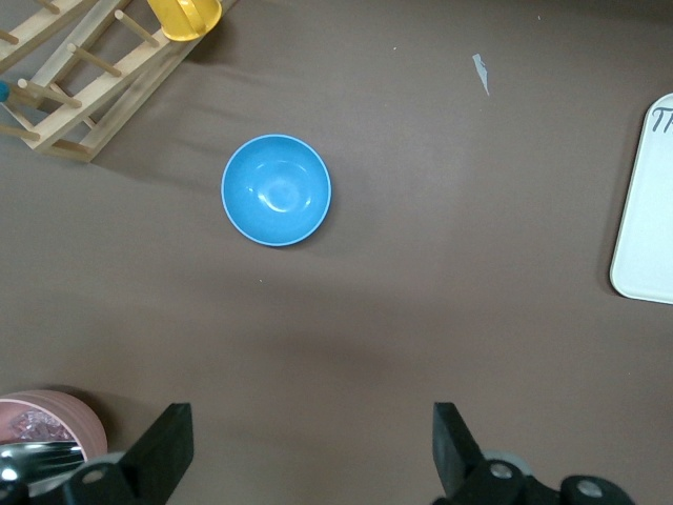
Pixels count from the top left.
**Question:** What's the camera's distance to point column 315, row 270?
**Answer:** Around 55.5 centimeters.

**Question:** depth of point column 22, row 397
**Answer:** Around 52.5 centimeters.

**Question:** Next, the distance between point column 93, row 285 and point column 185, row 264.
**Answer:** Around 13.8 centimeters.

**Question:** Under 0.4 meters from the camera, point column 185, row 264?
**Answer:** No.

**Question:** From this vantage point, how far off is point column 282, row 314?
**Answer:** Around 56.3 centimeters.

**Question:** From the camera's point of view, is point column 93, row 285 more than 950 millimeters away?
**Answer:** No.

